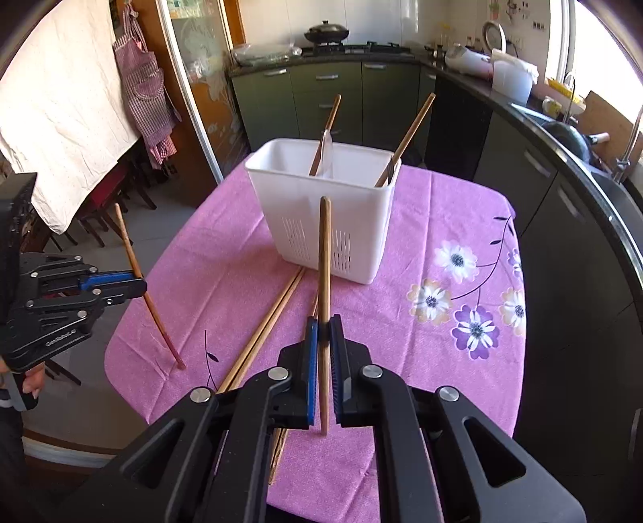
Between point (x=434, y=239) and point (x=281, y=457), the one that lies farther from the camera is point (x=434, y=239).
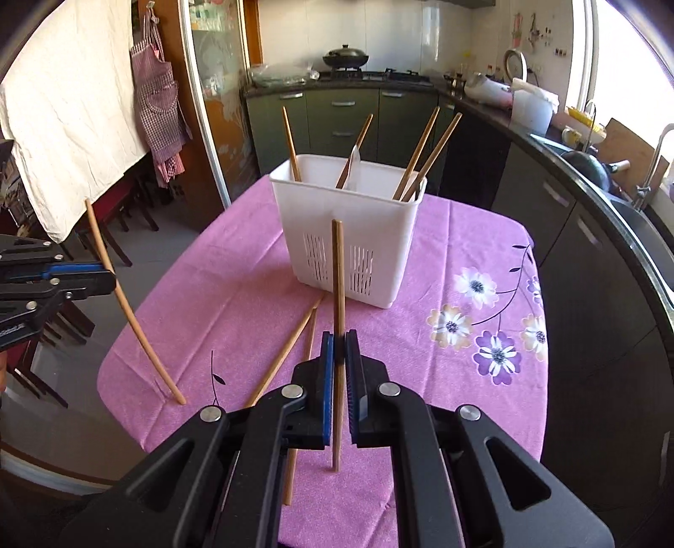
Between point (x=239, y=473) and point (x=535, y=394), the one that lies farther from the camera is point (x=535, y=394).
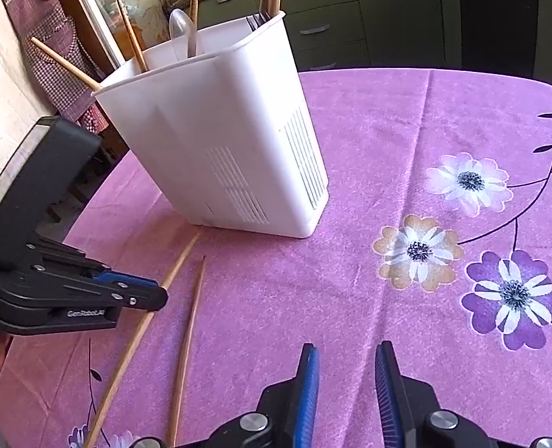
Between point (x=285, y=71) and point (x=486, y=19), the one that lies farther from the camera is point (x=486, y=19).
